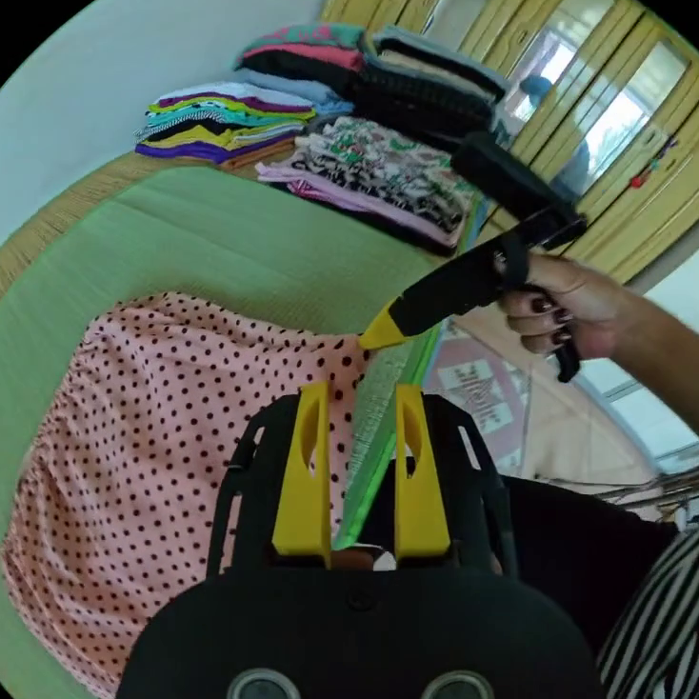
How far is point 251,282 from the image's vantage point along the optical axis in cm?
41.5

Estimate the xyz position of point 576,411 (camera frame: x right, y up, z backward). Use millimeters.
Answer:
(1615, -372, -1450)

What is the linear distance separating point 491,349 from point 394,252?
1.176m

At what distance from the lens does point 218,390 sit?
0.932ft

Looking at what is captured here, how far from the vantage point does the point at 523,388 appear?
4.539 feet

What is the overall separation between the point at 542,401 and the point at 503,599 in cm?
180.1

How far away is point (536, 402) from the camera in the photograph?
1365 mm

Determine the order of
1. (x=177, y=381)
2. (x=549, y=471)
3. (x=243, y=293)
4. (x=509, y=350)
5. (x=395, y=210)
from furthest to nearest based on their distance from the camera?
1. (x=509, y=350)
2. (x=549, y=471)
3. (x=395, y=210)
4. (x=243, y=293)
5. (x=177, y=381)

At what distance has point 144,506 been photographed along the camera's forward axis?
198mm

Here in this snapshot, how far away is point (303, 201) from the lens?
0.592 m

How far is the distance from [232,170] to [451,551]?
866mm

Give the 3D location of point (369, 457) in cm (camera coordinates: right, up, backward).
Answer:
(2.3, -12.5, -29.5)

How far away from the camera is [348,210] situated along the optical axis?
23.48 inches

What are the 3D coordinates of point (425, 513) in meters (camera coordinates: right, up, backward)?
(0.021, -0.045, -0.063)

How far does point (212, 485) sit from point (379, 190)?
1.994 ft

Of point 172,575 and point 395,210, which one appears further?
point 395,210

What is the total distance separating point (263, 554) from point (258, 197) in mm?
682

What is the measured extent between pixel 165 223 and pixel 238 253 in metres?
0.207

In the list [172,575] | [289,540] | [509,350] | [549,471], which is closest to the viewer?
[289,540]

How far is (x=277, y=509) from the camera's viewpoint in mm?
66

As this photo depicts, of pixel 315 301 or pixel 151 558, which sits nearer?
pixel 151 558

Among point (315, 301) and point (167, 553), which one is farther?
point (315, 301)

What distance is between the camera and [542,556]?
18.2cm
